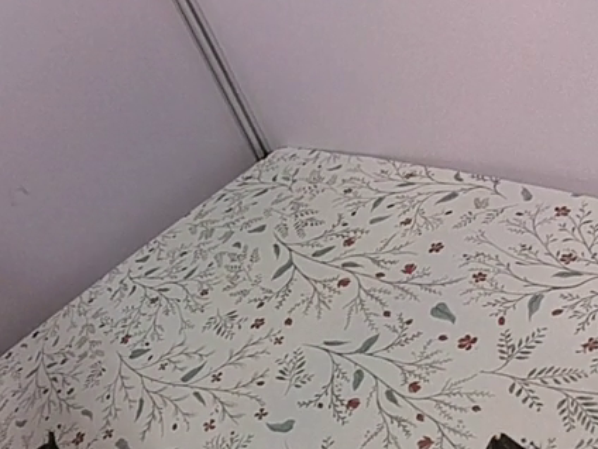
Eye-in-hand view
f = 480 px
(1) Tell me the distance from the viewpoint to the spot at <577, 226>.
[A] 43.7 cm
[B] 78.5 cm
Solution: [A] 43.7 cm
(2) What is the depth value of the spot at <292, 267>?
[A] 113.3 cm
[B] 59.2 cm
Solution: [B] 59.2 cm
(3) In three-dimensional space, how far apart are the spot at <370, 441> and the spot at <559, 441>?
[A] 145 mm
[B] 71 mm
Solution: [A] 145 mm
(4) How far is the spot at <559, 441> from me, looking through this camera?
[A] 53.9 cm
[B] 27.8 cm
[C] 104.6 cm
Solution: [B] 27.8 cm
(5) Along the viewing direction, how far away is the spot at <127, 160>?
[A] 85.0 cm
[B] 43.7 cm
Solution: [A] 85.0 cm
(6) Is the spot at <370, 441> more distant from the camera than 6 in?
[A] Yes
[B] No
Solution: [A] Yes
